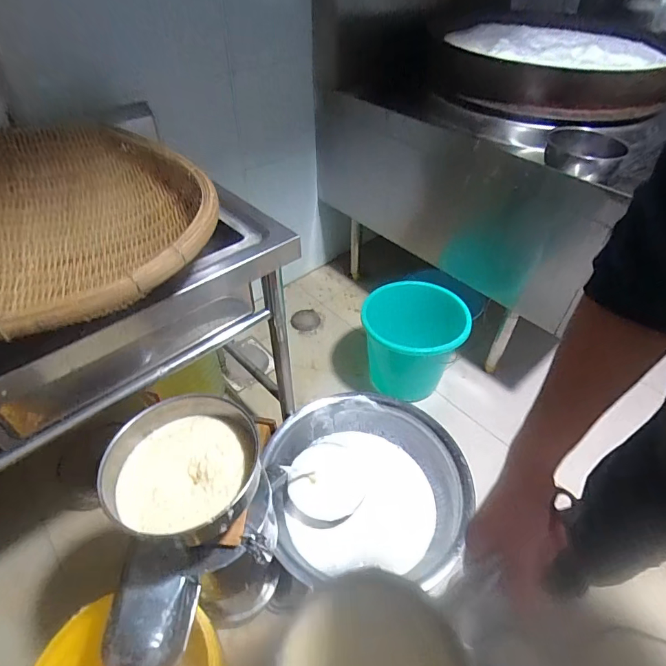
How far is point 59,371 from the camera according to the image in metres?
0.631

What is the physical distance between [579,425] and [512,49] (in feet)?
3.757

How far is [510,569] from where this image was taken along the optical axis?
442 mm

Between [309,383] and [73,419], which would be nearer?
[73,419]

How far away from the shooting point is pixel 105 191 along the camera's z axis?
0.884 metres

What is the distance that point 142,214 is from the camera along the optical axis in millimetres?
849

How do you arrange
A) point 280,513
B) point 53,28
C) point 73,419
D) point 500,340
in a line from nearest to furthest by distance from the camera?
point 73,419
point 53,28
point 280,513
point 500,340

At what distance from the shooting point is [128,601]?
0.686 meters

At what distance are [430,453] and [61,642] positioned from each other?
0.945 m

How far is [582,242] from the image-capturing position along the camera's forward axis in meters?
1.239

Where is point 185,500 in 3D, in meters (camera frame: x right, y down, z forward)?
(-0.241, 0.274, 0.697)

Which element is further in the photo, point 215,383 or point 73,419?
point 215,383

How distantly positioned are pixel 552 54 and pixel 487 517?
1.294 m

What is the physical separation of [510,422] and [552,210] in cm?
73.3

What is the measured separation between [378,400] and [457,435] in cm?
37.1

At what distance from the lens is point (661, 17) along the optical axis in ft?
4.475

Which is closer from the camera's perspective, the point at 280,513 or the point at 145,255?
the point at 145,255

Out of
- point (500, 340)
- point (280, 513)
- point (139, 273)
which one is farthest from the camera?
point (500, 340)

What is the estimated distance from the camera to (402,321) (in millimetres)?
1339

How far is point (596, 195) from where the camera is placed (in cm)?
112.4

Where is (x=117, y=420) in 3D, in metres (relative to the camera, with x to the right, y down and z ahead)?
(-0.676, 0.276, 1.340)

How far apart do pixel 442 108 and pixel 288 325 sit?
1014mm

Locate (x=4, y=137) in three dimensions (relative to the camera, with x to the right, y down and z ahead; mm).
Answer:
(-646, -384, 839)
